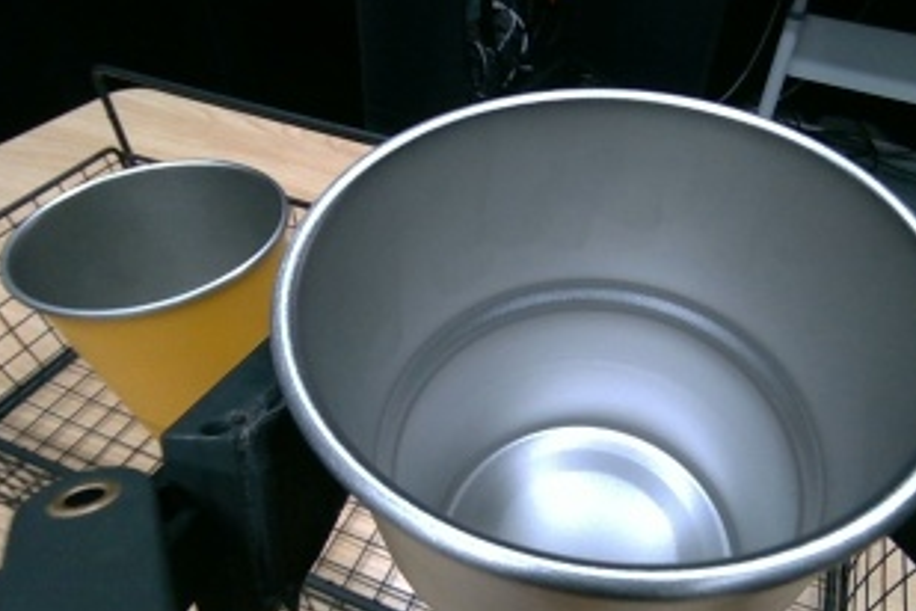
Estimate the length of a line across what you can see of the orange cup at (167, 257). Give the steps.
Actual size ≈ 8.5 cm
Endpoints: (76, 349), (256, 169)
Apparent size = √((256 − 76)² + (349 − 169)²) = 255 px
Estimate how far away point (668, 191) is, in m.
0.101
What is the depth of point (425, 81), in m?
1.610
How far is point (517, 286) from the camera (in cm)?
11.1
